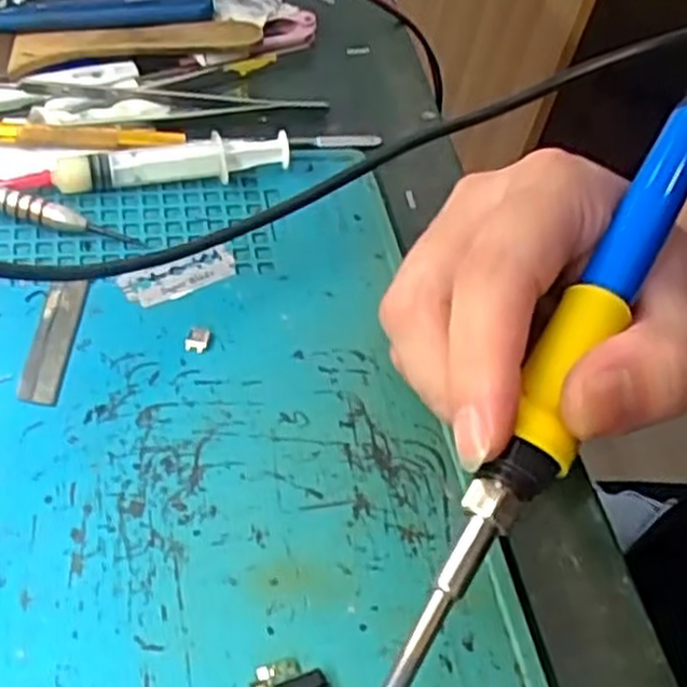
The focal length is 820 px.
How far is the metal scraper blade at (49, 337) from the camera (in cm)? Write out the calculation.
Opposite edges: (70, 283), (34, 405)
Real span ≈ 4.2 cm
Span in the image = √((70 - 34)² + (405 - 283)²) = 127 px
Depth = focal length · real span / span in the image = 820 · 4.2 / 127 = 27.1 cm
